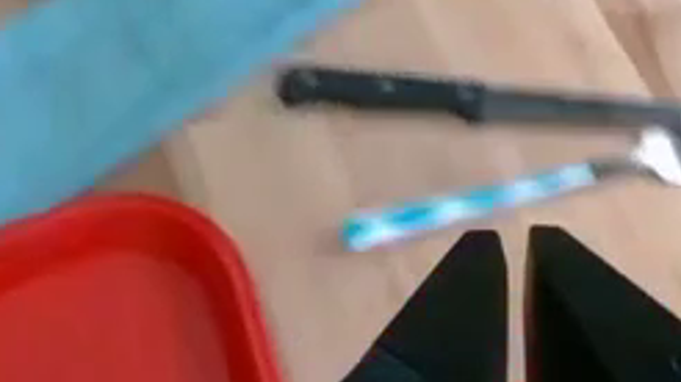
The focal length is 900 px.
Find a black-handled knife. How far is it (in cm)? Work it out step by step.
Pixel: (308, 84)
Opposite edges: (277, 83), (674, 119)
Size in pixels = sqrt((674 - 277)^2 + (119 - 83)^2) = 399 px
True size ≈ 19.7 cm
Depth = focal length * true size / size in pixels = 900 * 19.7 / 399 = 44.4 cm
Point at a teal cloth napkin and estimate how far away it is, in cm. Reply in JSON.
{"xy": [20, 120], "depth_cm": 44.8}
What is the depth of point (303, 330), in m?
0.393
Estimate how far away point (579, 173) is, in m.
0.431
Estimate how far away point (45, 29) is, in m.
0.474
